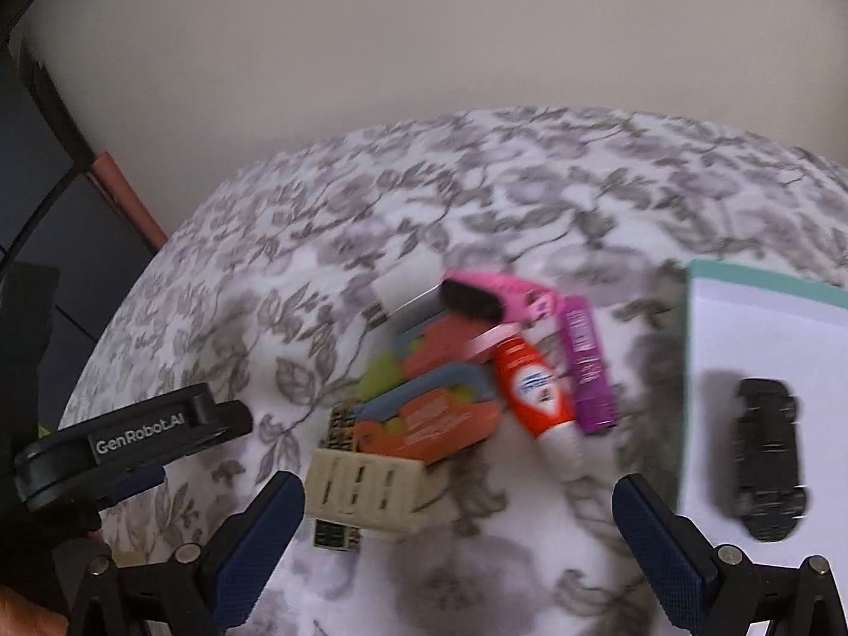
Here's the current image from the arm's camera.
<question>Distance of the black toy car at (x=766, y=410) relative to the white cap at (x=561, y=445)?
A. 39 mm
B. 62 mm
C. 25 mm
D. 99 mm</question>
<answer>D</answer>
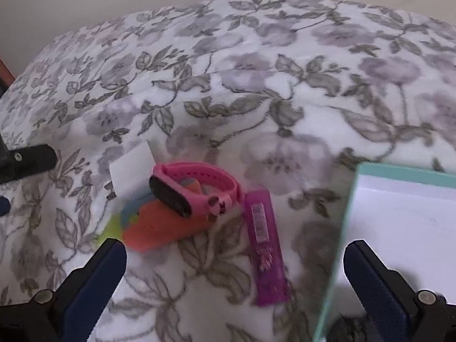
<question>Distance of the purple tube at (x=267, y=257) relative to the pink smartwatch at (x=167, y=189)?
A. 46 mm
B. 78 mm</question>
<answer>B</answer>
